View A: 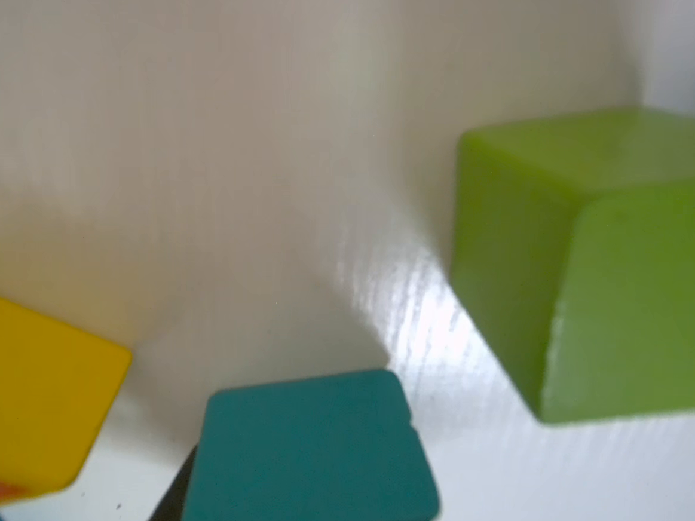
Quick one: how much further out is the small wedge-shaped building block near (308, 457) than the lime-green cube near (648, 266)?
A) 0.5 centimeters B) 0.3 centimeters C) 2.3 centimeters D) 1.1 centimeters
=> C) 2.3 centimeters
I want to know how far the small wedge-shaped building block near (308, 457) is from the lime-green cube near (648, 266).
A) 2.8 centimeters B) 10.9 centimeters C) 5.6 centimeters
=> C) 5.6 centimeters
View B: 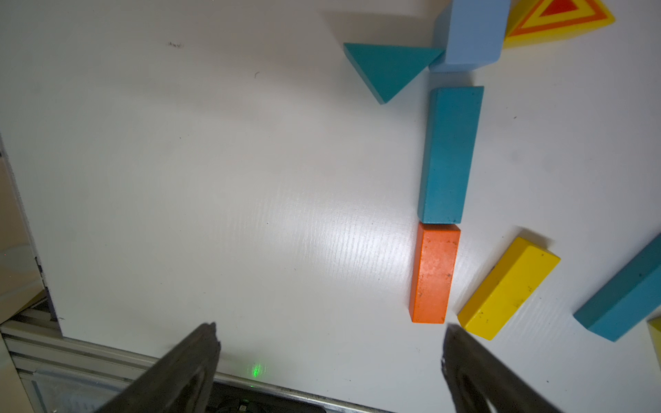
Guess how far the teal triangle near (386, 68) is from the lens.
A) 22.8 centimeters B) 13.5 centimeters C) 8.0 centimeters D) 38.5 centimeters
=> B) 13.5 centimeters
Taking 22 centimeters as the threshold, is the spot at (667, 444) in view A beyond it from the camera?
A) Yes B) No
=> B) No
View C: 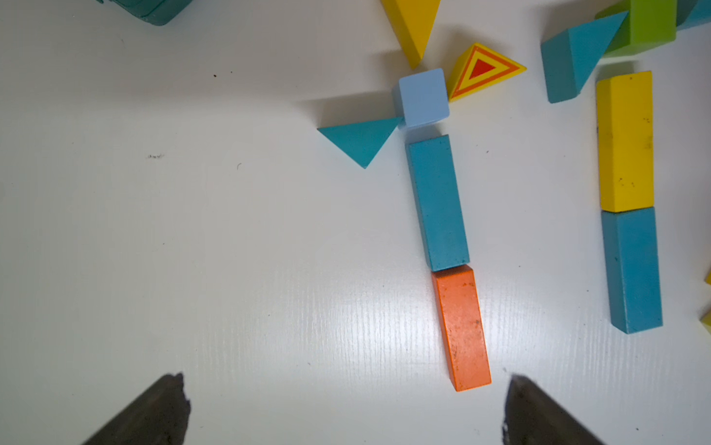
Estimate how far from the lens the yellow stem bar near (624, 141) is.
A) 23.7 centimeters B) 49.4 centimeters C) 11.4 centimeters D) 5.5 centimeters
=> A) 23.7 centimeters
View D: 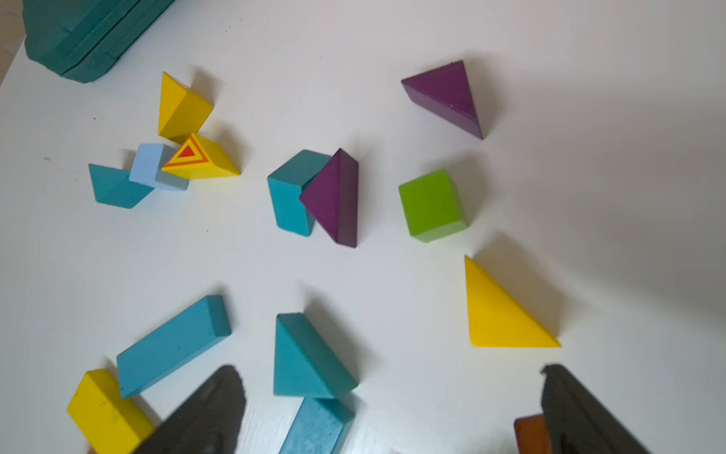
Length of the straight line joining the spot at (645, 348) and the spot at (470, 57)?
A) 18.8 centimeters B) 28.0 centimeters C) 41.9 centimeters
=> A) 18.8 centimeters
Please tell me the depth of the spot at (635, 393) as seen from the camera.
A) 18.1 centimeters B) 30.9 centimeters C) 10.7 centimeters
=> A) 18.1 centimeters
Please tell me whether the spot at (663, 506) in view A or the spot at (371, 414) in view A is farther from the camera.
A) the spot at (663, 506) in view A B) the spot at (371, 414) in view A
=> A) the spot at (663, 506) in view A
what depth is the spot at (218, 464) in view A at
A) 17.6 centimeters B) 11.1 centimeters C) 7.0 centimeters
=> C) 7.0 centimeters
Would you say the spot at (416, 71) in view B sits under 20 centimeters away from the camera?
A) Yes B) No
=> A) Yes
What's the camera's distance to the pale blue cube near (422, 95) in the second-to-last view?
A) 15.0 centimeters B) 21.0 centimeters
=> B) 21.0 centimeters
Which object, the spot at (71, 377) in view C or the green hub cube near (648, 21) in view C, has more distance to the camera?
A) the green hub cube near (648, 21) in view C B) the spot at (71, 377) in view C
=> B) the spot at (71, 377) in view C
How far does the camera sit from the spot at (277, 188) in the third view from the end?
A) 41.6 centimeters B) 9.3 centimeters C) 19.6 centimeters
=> C) 19.6 centimeters
